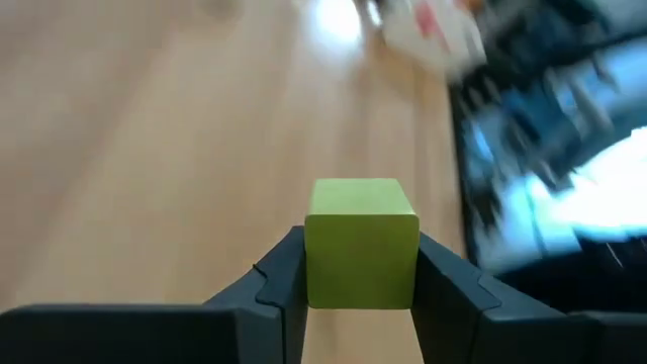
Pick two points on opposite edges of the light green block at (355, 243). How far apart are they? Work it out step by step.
Physical span ≈ 3.0 cm
Edges: (305, 243), (419, 243)
Span in the image = 419 − 305 = 114 px
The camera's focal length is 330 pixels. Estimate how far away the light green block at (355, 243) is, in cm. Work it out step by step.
Depth = focal length × physical span ÷ span in the image = 330 × 3.0 ÷ 114 = 8.7 cm
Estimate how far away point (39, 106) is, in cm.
29.1
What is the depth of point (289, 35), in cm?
51.8
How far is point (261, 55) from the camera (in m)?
0.467
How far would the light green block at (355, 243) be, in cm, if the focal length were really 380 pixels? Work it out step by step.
Depth = focal length × physical span ÷ span in the image = 380 × 3.0 ÷ 114 = 10.0 cm
